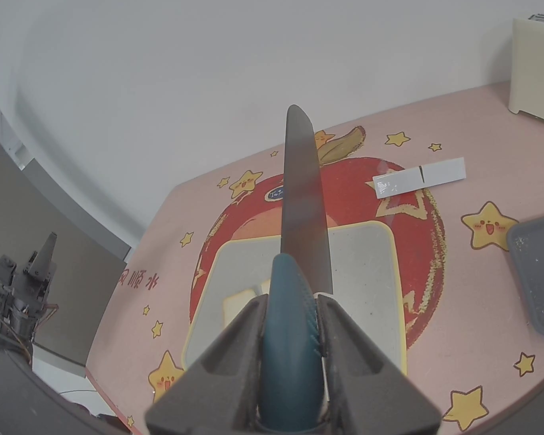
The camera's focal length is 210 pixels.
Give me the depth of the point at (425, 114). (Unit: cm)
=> Maybe 28.1 centimetres.
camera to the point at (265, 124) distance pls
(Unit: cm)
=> 43.6 centimetres, roughly.
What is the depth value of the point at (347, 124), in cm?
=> 38.2 centimetres or so.
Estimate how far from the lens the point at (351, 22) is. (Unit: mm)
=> The point at (351, 22) sits about 238 millimetres away.
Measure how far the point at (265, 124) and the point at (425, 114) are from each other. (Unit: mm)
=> approx 332 millimetres
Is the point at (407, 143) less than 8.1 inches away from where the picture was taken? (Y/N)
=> N
